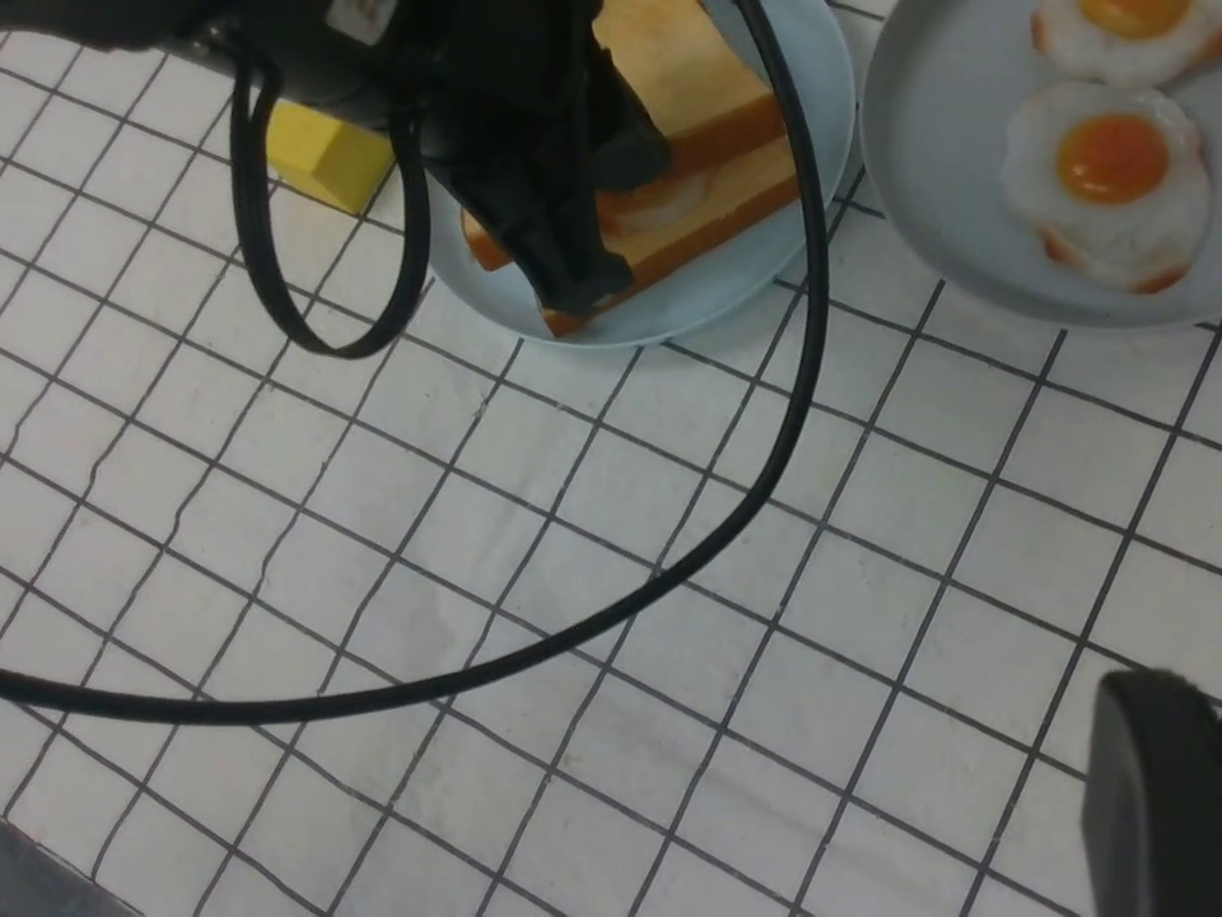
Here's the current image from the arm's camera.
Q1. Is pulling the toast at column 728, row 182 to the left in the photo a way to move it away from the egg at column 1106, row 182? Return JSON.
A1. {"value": "yes"}

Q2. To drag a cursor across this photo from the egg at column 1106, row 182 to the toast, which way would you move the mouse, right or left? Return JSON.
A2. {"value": "left"}

